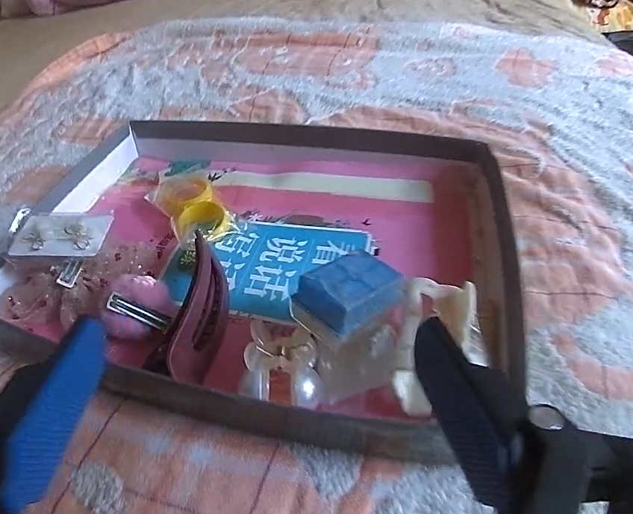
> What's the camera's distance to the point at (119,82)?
Looks like 545 millimeters.
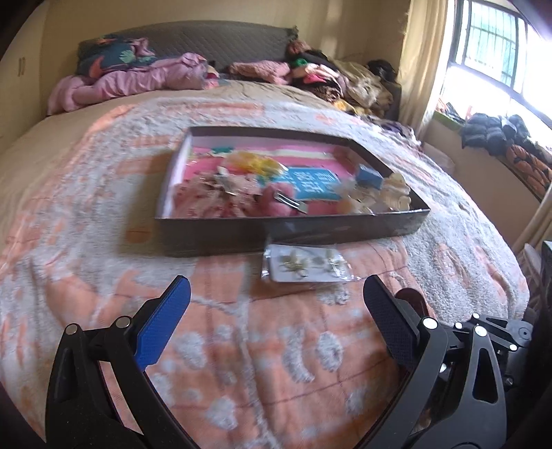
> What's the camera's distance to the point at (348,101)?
Looks like 1490 millimeters.
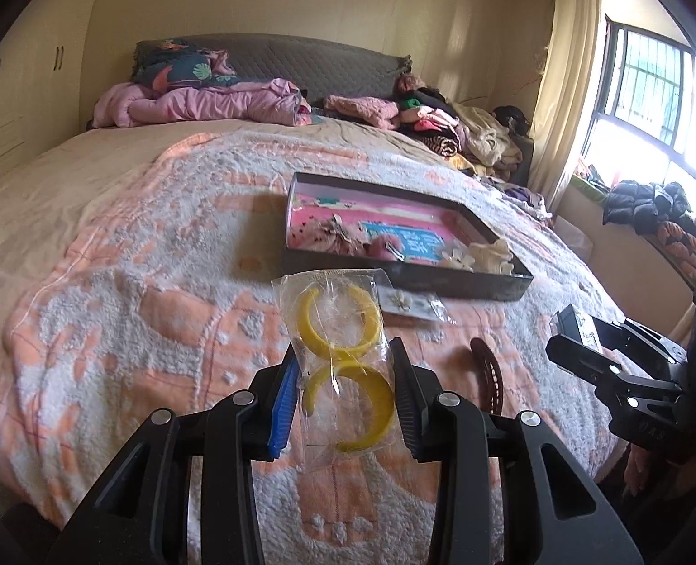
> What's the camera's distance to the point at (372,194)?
Looks like 437 millimeters.
